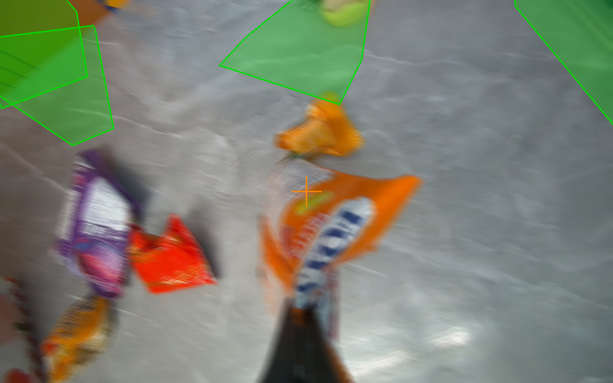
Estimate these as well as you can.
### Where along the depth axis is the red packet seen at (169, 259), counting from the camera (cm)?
23.1cm

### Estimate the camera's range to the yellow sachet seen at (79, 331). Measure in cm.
24.1cm

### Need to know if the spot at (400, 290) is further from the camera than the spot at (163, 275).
no

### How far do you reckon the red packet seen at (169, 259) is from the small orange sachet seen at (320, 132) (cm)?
20.5cm

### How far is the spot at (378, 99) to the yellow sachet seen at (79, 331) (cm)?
41.3cm

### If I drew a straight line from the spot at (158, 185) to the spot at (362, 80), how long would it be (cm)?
29.2cm

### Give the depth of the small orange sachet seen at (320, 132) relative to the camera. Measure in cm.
23.0cm

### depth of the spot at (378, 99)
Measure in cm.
23.8cm

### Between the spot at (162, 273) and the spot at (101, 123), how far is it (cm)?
27.6cm

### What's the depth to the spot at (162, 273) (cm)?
23.5cm

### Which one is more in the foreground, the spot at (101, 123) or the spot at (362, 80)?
the spot at (362, 80)

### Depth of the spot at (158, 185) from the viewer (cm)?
29.6cm

